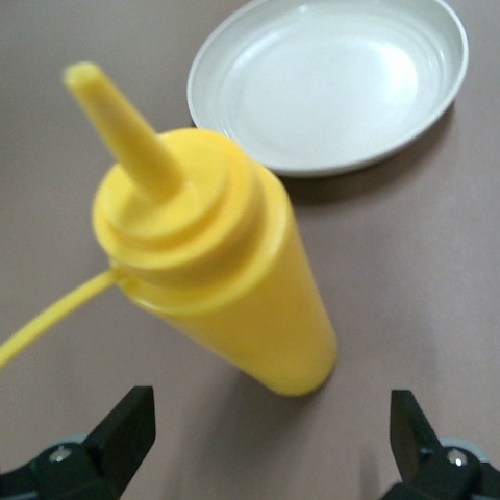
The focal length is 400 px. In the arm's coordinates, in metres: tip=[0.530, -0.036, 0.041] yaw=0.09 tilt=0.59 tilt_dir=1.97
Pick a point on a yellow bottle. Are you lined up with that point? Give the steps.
Yellow bottle: at (228, 293)
Going straight down, the gripper lands at: (299, 406)
Gap right in the picture ≈ 0.012 m, after correcting for the viewing angle (in raw pixels, the point is left of the landing spot)
Gap up in the picture ≈ 0.014 m
Picture right, in the arm's axes = (cos(yaw), sin(yaw)) = (cos(0.09), sin(0.09)) = (0.996, 0.090)
Picture up, in the arm's axes = (-sin(yaw), cos(yaw)) = (-0.090, 0.996)
Move = gap right * picture right + gap up * picture up = 0.012 * (0.996, 0.090) + 0.014 * (-0.090, 0.996) = (0.011, 0.015) m
New position = tip + move = (0.530, -0.036) + (0.011, 0.015) = (0.541, -0.021) m
Length of the move = sqrt(0.011^2 + 0.015^2) = 0.019 m
Lined up (within 0.02 m)? 0.019 < 0.02, so yes
